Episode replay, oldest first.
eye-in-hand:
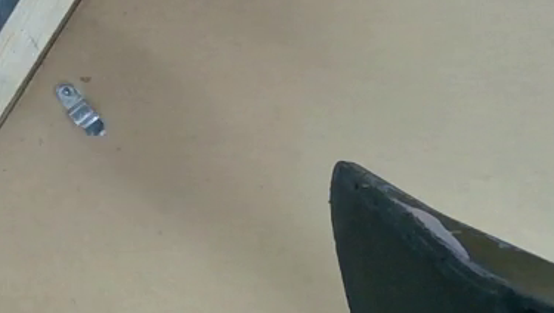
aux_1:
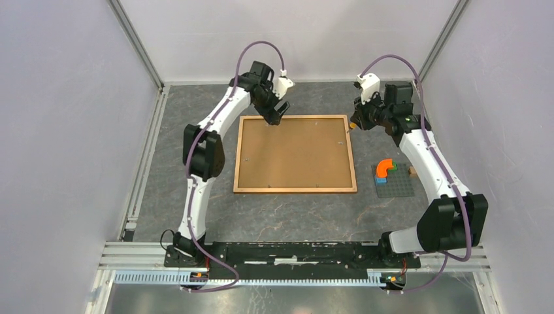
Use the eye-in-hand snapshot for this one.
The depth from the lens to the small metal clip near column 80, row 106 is twenty-two centimetres.
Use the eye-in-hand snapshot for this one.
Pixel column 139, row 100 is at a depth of twenty-two centimetres.
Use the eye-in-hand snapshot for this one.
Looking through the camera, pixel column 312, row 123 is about twenty-three centimetres away.
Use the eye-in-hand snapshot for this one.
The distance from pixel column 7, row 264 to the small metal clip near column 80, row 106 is seven centimetres.
